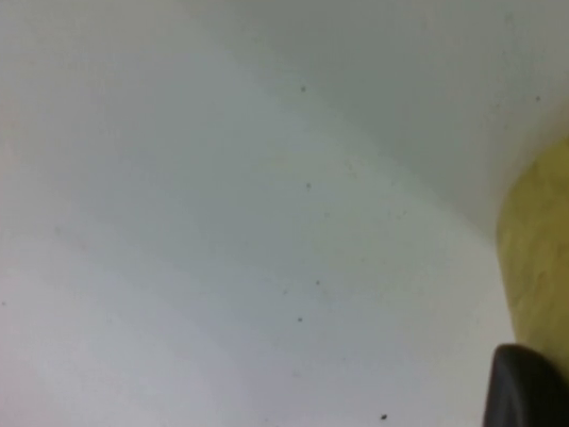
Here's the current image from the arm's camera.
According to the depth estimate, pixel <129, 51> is 174 millimeters from the camera.
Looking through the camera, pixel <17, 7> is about 172 millimeters away.
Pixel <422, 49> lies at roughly 169 millimeters from the camera.
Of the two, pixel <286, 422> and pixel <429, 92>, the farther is pixel <286, 422>.
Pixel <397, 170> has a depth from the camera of 178 millimeters.
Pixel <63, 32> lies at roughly 173 millimeters from the camera.
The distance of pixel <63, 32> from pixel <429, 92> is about 98 millimeters.
